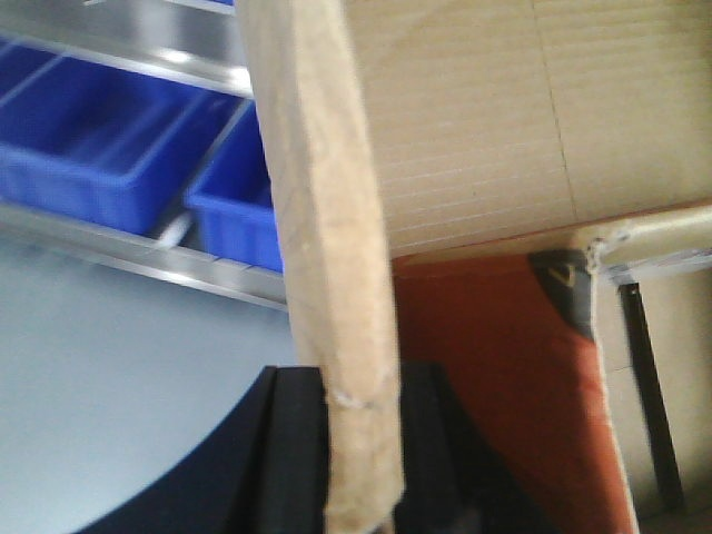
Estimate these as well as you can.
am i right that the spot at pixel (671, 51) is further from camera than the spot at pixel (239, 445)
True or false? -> True.
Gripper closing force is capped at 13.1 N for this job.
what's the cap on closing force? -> It's capped at 13.1 N.
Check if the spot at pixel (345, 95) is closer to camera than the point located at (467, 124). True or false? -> True.
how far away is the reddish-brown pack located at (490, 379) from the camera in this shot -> 16.4 cm.
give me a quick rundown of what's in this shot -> A close-up of a black gripper by a tan cardboard edge and an orange-red pack, with blue bins and metal rails blurred behind.
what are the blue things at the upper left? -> They look like open plastic bins.
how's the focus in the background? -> Soft and blurry
